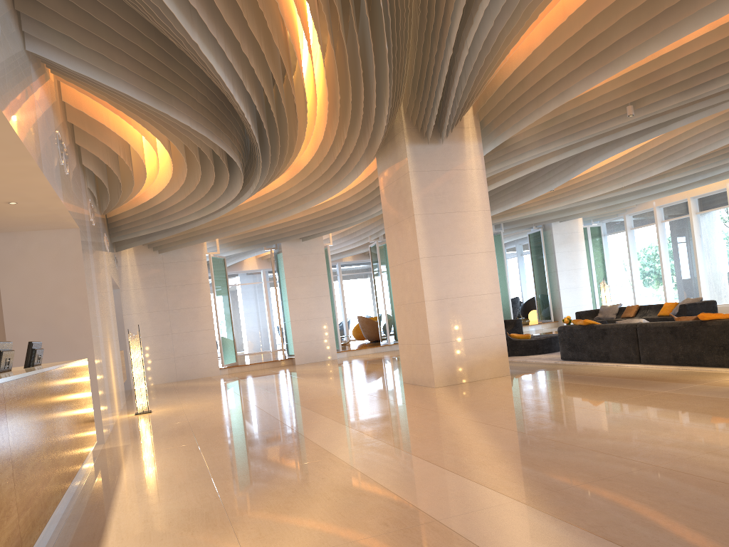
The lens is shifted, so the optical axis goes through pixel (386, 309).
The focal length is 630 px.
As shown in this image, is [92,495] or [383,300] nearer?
[92,495]

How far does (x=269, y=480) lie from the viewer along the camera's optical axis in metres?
4.74

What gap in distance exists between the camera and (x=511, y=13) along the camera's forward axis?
5.65 metres

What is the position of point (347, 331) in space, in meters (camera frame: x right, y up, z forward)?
(-1.61, -0.90, 26.39)

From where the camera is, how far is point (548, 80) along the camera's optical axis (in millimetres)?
7775

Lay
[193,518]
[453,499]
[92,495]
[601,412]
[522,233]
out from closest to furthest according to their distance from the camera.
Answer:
[453,499]
[193,518]
[92,495]
[601,412]
[522,233]

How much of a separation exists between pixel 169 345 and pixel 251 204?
5.51 meters

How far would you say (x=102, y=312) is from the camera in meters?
9.51

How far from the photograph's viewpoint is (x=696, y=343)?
782 cm

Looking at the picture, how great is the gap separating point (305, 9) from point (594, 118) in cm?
483

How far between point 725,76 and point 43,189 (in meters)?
7.94

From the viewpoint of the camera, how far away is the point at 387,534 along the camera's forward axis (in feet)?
10.7

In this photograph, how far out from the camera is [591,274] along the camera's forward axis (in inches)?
878

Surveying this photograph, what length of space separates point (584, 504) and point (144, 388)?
870cm

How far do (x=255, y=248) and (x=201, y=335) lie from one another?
3022 millimetres

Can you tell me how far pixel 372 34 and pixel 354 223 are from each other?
8.17m

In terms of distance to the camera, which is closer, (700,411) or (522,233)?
(700,411)

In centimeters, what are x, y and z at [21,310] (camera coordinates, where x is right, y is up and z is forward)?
(-424, -1, 732)

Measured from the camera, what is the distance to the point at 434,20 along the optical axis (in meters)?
6.08

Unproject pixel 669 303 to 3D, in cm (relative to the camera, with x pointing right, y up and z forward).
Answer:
(655, 14, 1460)

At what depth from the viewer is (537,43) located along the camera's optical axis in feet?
23.3

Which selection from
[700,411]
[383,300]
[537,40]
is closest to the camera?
[700,411]

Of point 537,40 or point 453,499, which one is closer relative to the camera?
point 453,499
